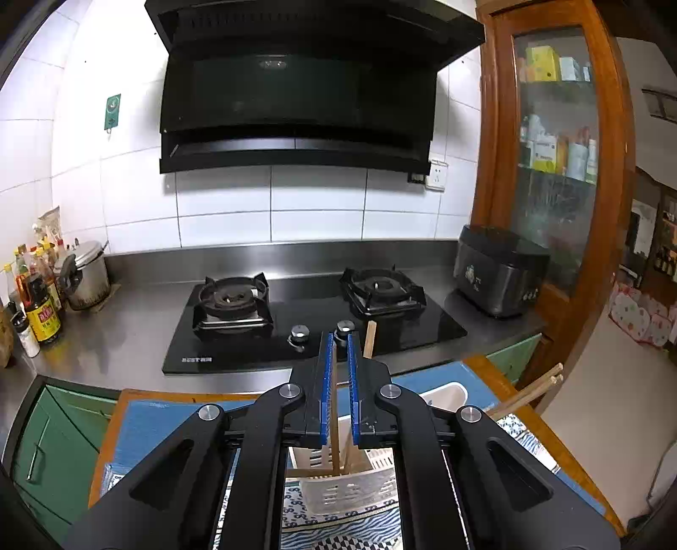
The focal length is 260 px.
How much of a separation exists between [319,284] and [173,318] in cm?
47.5

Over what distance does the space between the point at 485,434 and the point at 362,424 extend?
0.116 feet

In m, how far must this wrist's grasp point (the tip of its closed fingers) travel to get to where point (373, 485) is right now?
0.185

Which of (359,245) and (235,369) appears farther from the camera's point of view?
(359,245)

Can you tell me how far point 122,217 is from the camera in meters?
0.669

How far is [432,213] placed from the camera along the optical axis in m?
0.999

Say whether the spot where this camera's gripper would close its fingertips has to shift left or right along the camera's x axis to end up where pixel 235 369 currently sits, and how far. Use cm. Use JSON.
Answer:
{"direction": "left", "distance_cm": 21.4}

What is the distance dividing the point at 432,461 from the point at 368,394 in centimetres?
3.4

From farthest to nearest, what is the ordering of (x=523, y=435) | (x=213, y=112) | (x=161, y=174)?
(x=161, y=174) > (x=213, y=112) > (x=523, y=435)

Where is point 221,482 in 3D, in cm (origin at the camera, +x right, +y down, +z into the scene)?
(-3.2, 5.6, 4.8)

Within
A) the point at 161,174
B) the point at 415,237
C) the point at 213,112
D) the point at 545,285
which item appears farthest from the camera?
the point at 415,237

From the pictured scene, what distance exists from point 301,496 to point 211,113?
871 mm

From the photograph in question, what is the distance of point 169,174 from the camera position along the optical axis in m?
0.678

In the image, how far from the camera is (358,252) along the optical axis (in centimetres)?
95.2

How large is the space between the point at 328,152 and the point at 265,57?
374 millimetres

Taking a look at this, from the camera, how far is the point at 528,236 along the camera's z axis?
32.56 inches

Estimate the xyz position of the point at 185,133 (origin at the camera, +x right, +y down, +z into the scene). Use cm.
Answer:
(-47.2, -42.4, 60.6)

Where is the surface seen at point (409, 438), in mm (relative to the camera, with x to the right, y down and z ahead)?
(18, 43, 56)

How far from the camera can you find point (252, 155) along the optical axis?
0.685 meters

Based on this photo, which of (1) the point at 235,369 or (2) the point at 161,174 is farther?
(2) the point at 161,174

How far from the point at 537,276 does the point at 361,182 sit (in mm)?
664

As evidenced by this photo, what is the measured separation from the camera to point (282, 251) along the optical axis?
87.1 cm

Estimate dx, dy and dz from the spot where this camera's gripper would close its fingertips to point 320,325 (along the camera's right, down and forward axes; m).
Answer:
(-0.053, 0.097, 0.517)

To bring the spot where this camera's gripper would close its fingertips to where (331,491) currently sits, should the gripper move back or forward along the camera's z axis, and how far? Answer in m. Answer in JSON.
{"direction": "forward", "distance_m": 0.048}

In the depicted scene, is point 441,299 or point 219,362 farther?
point 441,299

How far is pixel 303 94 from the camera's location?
2.041ft

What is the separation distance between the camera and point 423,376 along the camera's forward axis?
0.467 m
